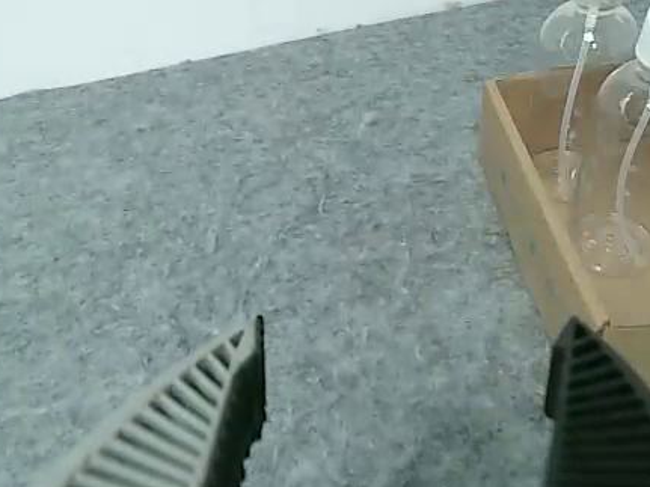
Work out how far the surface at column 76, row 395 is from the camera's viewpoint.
10.5 in

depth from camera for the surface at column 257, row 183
13.0 in

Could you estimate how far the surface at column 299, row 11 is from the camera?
18.4 in

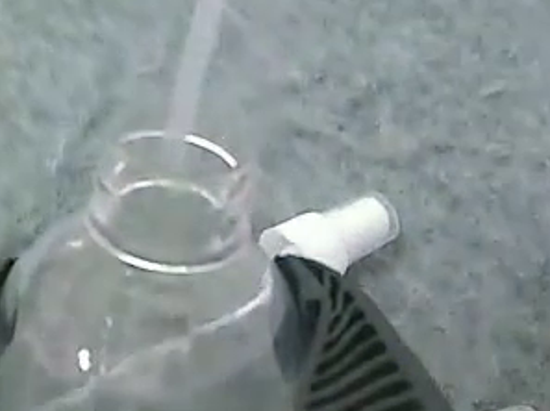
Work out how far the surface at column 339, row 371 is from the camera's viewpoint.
4.1 in

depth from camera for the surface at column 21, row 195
9.5 in

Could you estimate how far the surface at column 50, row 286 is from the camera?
4.8 in

